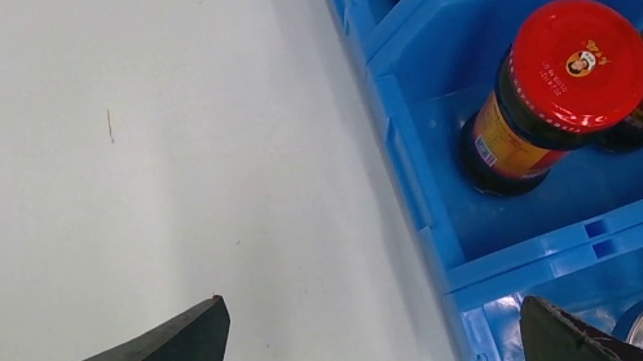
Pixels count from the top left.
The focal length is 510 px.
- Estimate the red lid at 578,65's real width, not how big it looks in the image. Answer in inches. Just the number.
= 2.6
